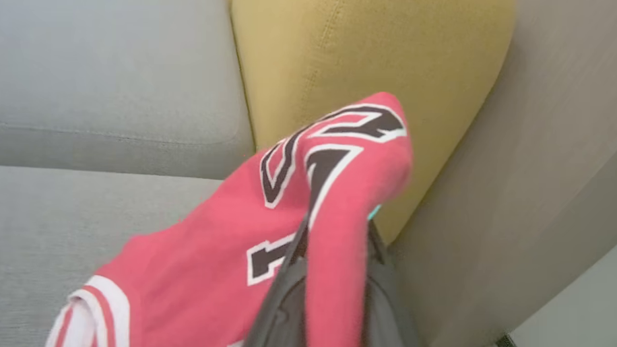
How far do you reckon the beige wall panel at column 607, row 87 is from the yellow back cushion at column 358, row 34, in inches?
I'd say 12.1 inches.
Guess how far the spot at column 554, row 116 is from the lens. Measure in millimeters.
425 millimeters or so.
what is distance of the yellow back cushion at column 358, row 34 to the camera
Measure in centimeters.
Roughly 40.3 centimeters.
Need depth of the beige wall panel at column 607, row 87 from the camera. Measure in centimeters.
Its depth is about 37.2 centimeters.
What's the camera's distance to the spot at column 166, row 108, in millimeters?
The spot at column 166, row 108 sits about 539 millimeters away.
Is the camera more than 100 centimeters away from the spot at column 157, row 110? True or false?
false
